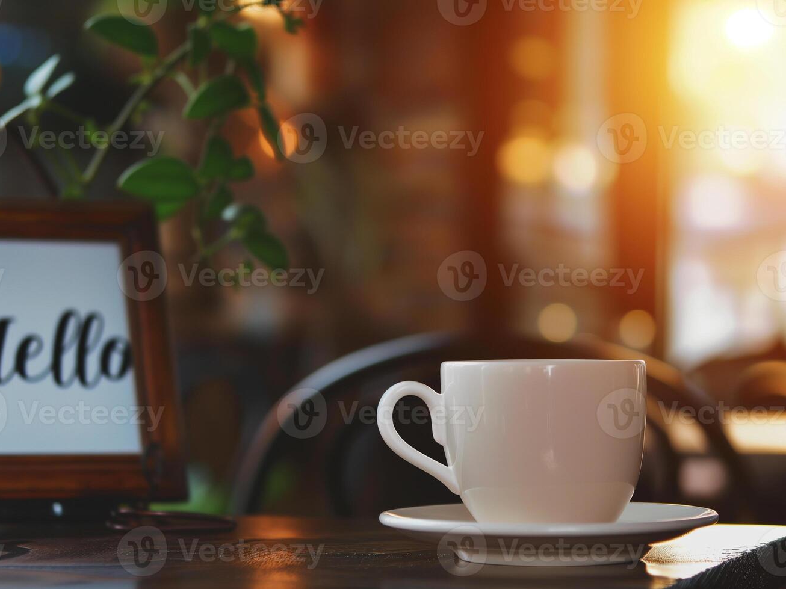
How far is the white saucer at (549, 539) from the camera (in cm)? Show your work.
Endpoints: (381, 524), (718, 519)
Physical size ≈ 15.1 cm
Apparent size = √((718 - 381)² + (524 - 519)²) = 337 px
Focal length ≈ 2720 px
Distance from the camera = focal length · physical size / apparent size = 2720 · 15.1 / 337 = 121.9 cm
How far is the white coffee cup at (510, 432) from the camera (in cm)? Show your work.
Endpoints: (376, 424), (646, 424)
Physical size ≈ 12.4 cm
Apparent size = 646 - 376 = 270 px
Distance from the camera = focal length · physical size / apparent size = 2720 · 12.4 / 270 = 124.9 cm
